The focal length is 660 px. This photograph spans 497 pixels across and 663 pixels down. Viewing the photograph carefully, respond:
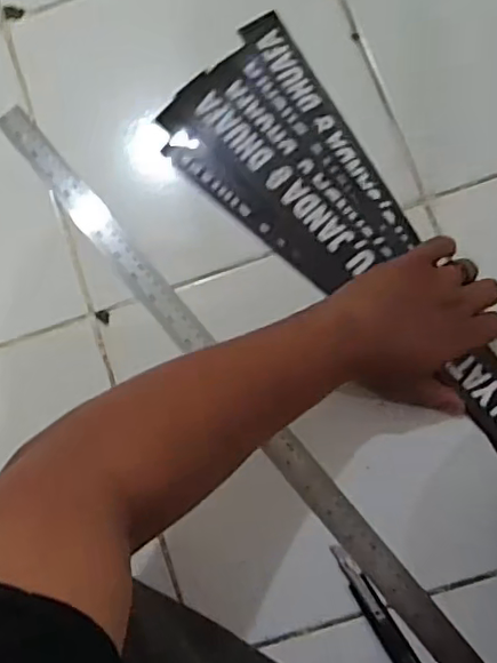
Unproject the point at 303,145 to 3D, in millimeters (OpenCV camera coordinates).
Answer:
(44, -161, 591)

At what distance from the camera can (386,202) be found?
1.921 feet

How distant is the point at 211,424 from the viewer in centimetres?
41.4

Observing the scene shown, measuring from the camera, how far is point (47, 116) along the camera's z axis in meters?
0.60

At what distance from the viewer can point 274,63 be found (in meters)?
0.61

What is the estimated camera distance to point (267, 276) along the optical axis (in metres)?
0.58

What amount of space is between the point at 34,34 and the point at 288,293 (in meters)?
0.34

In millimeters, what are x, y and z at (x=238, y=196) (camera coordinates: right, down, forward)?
(-12, -117, 583)

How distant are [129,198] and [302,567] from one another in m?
0.35

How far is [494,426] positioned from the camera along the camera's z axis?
54.9cm

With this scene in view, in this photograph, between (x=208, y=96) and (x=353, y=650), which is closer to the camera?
(x=353, y=650)

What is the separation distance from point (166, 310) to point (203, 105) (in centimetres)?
18.5

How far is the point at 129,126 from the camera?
59.6 cm

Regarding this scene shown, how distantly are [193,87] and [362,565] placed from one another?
432 mm

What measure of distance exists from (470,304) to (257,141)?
0.23 m

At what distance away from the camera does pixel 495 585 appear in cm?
53.6

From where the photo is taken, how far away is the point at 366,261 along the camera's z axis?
0.57m

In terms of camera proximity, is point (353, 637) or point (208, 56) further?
point (208, 56)

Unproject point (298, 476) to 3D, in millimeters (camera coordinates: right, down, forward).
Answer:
(39, 119, 550)

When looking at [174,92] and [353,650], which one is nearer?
[353,650]

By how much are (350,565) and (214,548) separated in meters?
0.11
